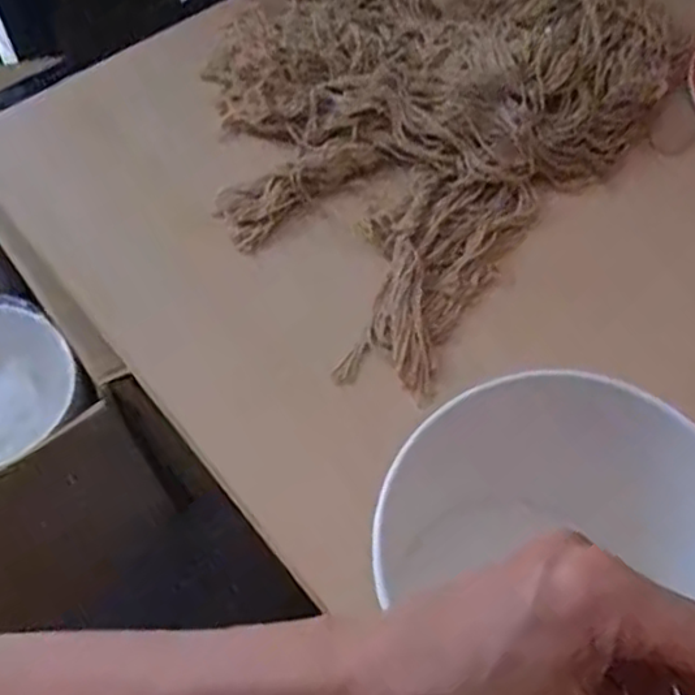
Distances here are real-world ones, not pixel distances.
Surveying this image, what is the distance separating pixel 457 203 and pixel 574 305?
107 millimetres

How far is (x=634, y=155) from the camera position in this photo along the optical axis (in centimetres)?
60.4

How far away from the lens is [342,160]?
58.0 cm

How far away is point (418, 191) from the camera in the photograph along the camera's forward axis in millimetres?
574

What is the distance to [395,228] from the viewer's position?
21.80 inches

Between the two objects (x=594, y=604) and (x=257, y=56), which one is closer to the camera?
(x=594, y=604)

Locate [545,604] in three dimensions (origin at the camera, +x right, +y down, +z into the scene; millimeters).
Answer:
(60, 77, 242)

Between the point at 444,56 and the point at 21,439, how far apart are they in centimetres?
47.4

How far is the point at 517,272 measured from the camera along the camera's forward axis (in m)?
0.555

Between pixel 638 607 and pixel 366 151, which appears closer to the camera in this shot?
pixel 638 607

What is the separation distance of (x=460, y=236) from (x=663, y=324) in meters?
0.158

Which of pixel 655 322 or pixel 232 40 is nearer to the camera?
pixel 655 322

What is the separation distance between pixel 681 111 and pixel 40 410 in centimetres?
58.3

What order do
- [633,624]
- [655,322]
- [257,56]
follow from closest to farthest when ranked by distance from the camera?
[633,624]
[655,322]
[257,56]

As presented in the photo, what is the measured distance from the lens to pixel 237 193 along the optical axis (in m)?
0.566

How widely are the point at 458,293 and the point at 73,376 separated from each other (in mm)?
375

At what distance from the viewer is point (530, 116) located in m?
0.572

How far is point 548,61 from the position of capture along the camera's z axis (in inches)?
22.82

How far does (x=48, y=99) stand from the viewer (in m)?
0.611

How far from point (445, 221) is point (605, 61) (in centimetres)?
17.8

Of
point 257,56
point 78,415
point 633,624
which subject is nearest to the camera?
point 633,624

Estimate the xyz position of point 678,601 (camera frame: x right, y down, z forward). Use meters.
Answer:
(0.100, 0.077, 0.243)

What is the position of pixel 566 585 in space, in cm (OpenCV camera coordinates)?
(6.7, 7.2, 24.4)
